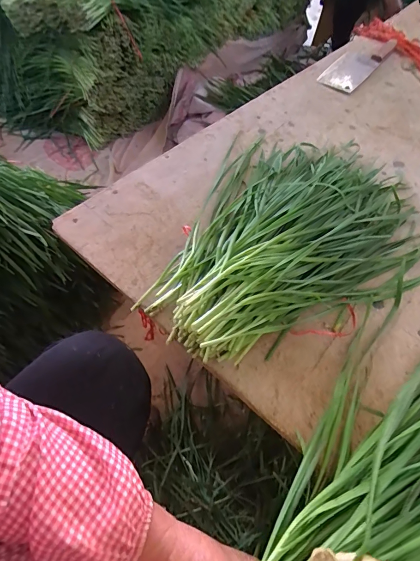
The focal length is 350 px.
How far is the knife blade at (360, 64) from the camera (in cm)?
82.4
